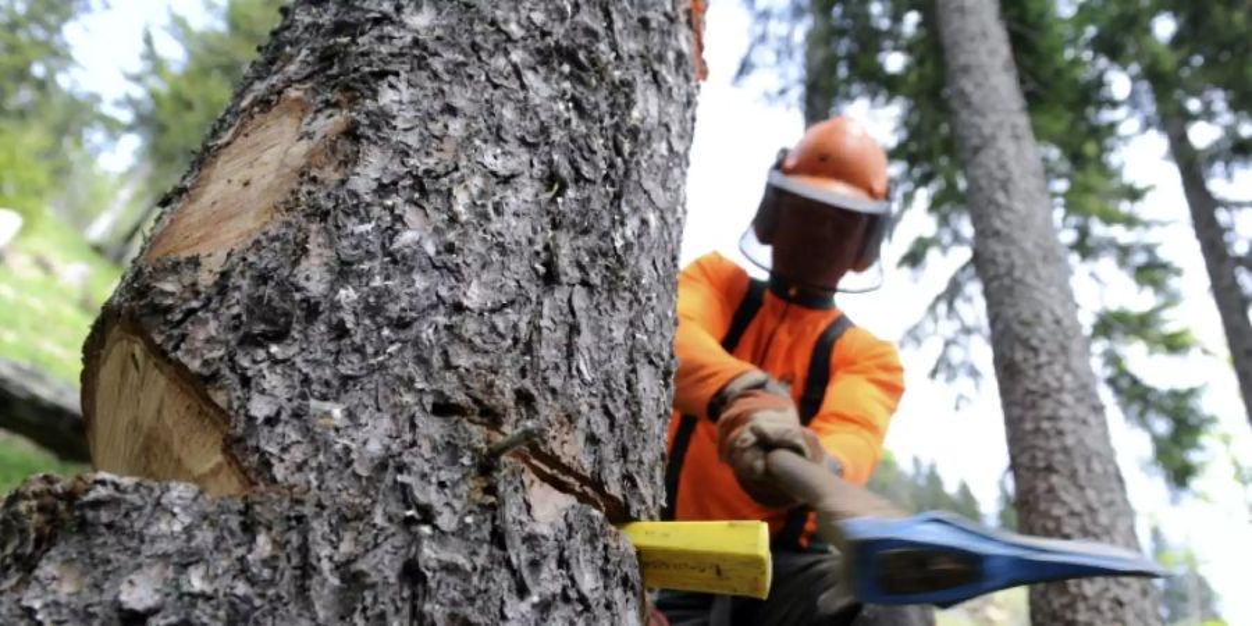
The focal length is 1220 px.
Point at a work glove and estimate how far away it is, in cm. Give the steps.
Location: (763, 436)
Edges: (754, 388), (774, 507)
Apparent span = sqrt((774 - 754)^2 + (507 - 388)^2) = 121 px
Actual span: about 17.4 cm
Distance = focal length * actual span / apparent span = 1220 * 17.4 / 121 = 175.4 cm
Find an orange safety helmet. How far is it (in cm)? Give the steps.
Location: (835, 180)
Edges: (782, 150), (891, 212)
Apparent span = sqrt((891 - 782)^2 + (212 - 150)^2) = 125 px
Actual span: about 24.0 cm
Distance = focal length * actual span / apparent span = 1220 * 24.0 / 125 = 234.2 cm
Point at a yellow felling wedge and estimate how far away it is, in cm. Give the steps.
Location: (704, 555)
Edges: (635, 547), (769, 564)
Apparent span = sqrt((769 - 635)^2 + (564 - 547)^2) = 135 px
Actual span: about 14.2 cm
Distance = focal length * actual span / apparent span = 1220 * 14.2 / 135 = 128.3 cm
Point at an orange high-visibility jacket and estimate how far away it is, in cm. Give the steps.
Location: (788, 354)
Edges: (774, 540), (776, 287)
Apparent span = sqrt((776 - 774)^2 + (540 - 287)^2) = 253 px
Actual span: about 43.2 cm
Distance = focal length * actual span / apparent span = 1220 * 43.2 / 253 = 208.3 cm
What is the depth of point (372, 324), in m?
1.224
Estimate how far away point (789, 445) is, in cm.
175.5
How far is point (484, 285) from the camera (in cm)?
129.0
